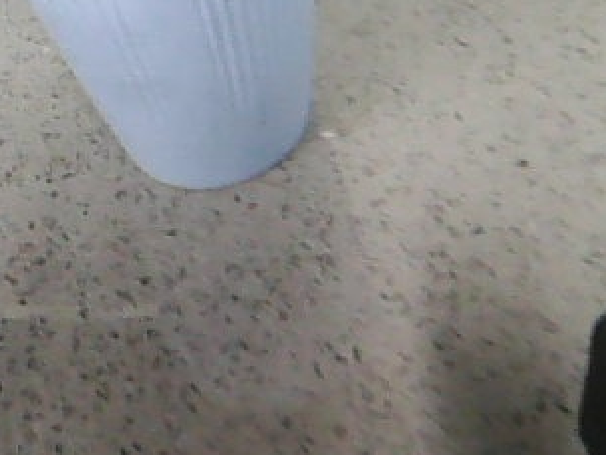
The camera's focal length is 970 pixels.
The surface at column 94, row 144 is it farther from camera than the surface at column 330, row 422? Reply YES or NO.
YES
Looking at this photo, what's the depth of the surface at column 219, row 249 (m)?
Approx. 0.252 m
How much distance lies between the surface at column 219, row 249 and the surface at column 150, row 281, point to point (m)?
Approx. 0.020 m
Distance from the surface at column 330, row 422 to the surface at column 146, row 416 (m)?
Approx. 0.043 m
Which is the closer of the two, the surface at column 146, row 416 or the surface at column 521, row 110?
The surface at column 146, row 416
